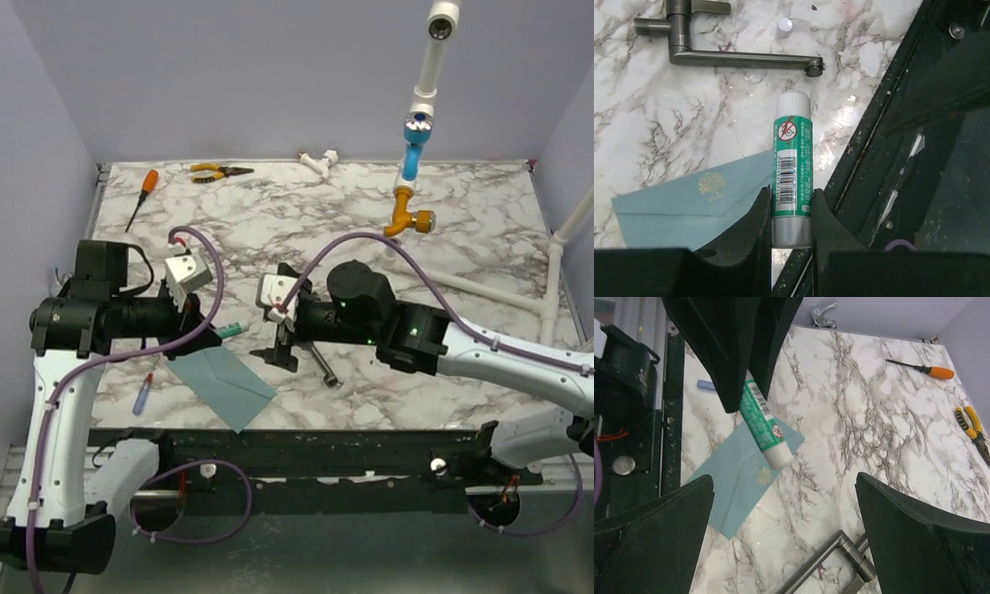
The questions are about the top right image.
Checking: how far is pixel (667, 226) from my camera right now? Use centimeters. Around 36.4 centimeters
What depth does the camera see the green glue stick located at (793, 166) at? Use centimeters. Around 13.5 centimeters
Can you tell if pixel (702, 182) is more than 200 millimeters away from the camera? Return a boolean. True
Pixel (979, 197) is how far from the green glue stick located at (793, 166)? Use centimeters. Around 43.7 centimeters
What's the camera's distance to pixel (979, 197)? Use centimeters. Around 45.4 centimeters
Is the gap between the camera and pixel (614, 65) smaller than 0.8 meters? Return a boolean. True
